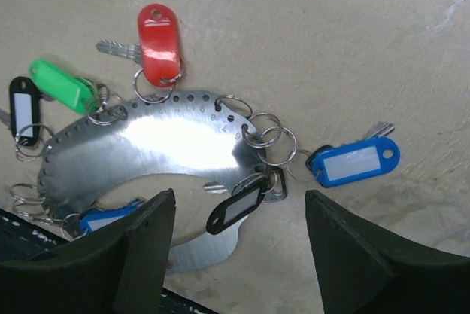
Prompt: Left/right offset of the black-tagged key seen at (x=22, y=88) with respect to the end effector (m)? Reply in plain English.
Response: The side-to-side move that centers the gripper on the black-tagged key seen at (x=22, y=88) is 0.151 meters to the left.

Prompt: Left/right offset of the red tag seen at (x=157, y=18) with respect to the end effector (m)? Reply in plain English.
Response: The side-to-side move that centers the gripper on the red tag seen at (x=157, y=18) is 0.049 meters to the left.

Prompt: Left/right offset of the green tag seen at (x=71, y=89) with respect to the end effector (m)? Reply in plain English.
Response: The side-to-side move that centers the gripper on the green tag seen at (x=71, y=89) is 0.109 meters to the left.

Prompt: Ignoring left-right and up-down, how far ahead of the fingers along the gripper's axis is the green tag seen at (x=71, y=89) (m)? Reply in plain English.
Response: Depth-wise, along the approach, the green tag seen at (x=71, y=89) lies in front of the fingers by 0.082 meters.

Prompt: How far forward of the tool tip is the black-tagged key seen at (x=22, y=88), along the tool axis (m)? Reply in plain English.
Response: Depth-wise, along the approach, the black-tagged key seen at (x=22, y=88) lies in front of the fingers by 0.095 meters.

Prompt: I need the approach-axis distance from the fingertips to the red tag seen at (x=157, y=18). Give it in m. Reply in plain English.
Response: Counting only the direction the gripper points, the red tag seen at (x=157, y=18) is ahead of the jaw tips by 0.100 meters.

